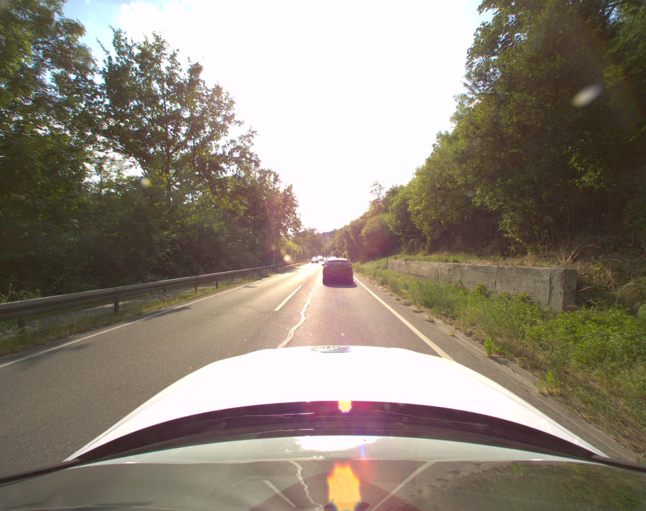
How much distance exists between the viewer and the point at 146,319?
20.3ft

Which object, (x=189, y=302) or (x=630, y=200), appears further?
(x=189, y=302)

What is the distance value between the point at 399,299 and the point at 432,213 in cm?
892

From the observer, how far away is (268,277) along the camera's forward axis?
18.9 metres

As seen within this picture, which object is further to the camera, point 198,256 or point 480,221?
point 198,256

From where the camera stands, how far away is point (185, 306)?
7854 millimetres

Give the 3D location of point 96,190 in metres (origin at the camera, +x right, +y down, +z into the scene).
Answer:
(-9.31, -2.52, 9.74)

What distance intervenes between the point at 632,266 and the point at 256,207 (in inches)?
1332

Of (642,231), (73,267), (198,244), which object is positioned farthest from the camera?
(198,244)

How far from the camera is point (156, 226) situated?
11946 millimetres

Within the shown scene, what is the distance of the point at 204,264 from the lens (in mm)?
18178

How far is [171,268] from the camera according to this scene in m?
14.2

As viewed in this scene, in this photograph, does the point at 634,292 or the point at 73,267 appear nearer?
the point at 634,292

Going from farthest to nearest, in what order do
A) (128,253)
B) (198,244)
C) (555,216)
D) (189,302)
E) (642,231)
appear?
1. (198,244)
2. (128,253)
3. (189,302)
4. (555,216)
5. (642,231)

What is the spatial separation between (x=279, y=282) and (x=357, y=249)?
37.4 metres

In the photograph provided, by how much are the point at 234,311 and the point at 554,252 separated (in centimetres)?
901

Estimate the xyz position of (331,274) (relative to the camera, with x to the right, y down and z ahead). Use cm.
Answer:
(23, 109, 1327)

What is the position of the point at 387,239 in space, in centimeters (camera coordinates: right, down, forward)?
(758, -176, 3030)

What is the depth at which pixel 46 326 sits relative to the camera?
194 inches

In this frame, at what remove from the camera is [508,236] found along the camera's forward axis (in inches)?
324

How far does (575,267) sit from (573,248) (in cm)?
192

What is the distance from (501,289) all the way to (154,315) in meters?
9.58

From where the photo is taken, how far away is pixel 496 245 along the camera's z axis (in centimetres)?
998
